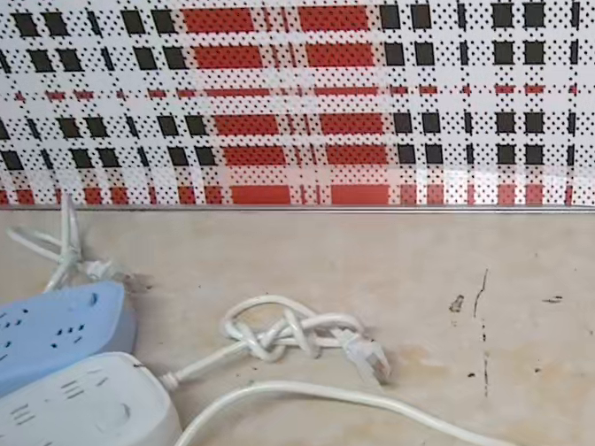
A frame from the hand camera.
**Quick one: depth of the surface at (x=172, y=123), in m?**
0.736

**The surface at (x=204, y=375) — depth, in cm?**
45.0

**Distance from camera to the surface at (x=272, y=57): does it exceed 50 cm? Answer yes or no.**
yes

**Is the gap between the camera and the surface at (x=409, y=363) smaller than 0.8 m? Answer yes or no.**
yes

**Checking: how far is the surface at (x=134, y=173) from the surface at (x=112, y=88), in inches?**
3.6

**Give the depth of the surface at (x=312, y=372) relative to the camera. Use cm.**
42.4

